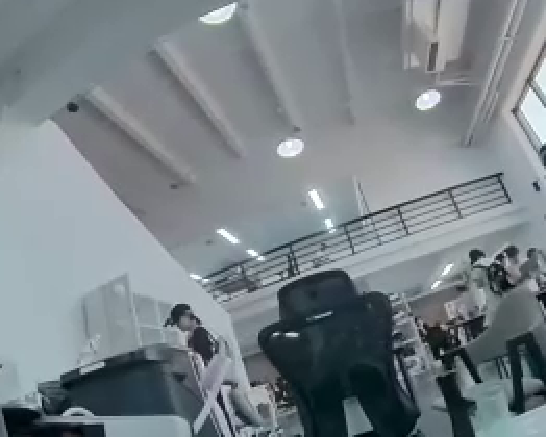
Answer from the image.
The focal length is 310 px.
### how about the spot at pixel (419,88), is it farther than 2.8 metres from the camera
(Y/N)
Y.

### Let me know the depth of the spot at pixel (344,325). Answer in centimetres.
About 106.3 centimetres from the camera.

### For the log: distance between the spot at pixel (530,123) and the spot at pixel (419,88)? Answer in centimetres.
Looks like 226.6 centimetres.

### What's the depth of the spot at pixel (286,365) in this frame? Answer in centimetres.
The camera is 110.5 centimetres from the spot at pixel (286,365).

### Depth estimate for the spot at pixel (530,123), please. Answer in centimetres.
Somewhere near 482.7 centimetres.

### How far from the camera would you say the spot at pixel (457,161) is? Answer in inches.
The spot at pixel (457,161) sits about 249.0 inches away.

